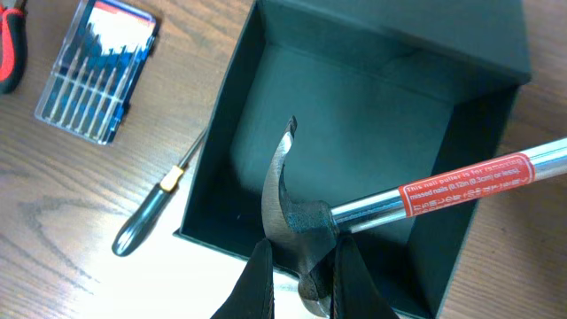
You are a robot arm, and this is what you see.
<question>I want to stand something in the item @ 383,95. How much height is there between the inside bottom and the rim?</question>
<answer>76 millimeters.</answer>
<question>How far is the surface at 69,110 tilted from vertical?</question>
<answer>84 deg.</answer>
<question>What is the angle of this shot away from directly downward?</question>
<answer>0 deg.</answer>
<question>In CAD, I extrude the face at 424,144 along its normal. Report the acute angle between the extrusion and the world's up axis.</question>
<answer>0 deg.</answer>
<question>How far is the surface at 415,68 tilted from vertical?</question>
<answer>2 deg.</answer>
